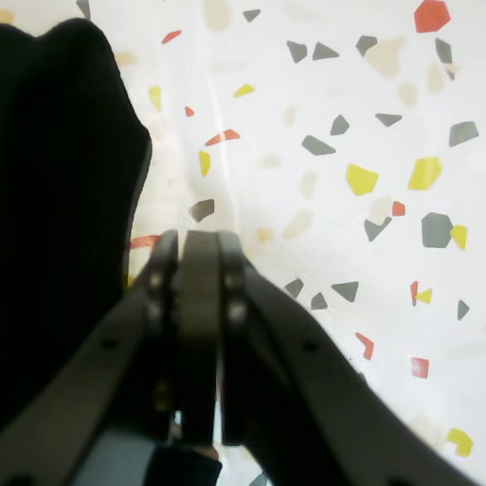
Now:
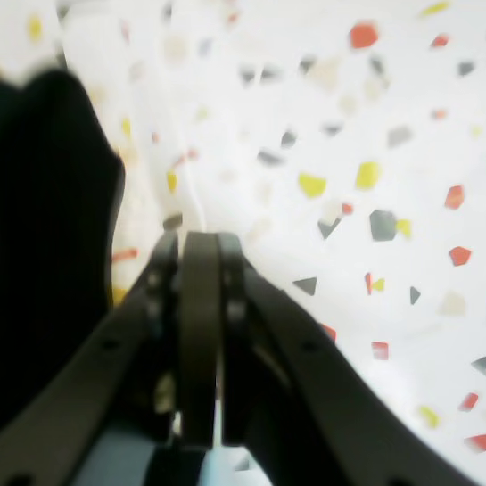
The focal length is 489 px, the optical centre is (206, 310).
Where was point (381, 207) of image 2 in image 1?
[436, 210]
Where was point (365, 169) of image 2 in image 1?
[422, 167]
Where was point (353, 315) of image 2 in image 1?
[394, 326]
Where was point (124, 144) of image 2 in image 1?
[153, 116]
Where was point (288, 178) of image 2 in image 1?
[336, 170]
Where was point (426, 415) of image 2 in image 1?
[460, 439]
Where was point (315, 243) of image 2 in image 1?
[359, 245]
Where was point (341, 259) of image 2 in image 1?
[387, 263]
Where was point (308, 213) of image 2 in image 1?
[355, 210]
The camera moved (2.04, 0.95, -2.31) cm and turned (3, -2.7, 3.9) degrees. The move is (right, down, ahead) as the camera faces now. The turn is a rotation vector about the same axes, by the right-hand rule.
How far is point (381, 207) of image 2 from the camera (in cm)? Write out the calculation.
In image 1: (436, 210)
Lens distortion: small
Corrected for the turn = (436, 210) rotated by (-3, 2.7, -3.9) degrees = (456, 218)
Parallax in x = 456 - 381 = 75 px
Pixels from centre = 456 - 206 = 250 px
Depth = (focal length * move right - pixels from centre * move ahead) / parallax = (489 * 2.04 - 250 * (-2.31)) / 75 = (997.56 - (-577.5)) / 75 = 1575.06 / 75 = 21.0 cm
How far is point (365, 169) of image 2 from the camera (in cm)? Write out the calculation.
In image 1: (422, 167)
Lens distortion: small
Corrected for the turn = (422, 167) rotated by (-3, 2.7, -3.9) degrees = (437, 176)
Parallax in x = 437 - 365 = 72 px
Pixels from centre = 437 - 206 = 231 px
Depth = (focal length * move right - pixels from centre * move ahead) / parallax = (489 * 2.04 - 231 * (-2.31)) / 72 = (997.56 - (-533.61)) / 72 = 1531.17 / 72 = 21.3 cm
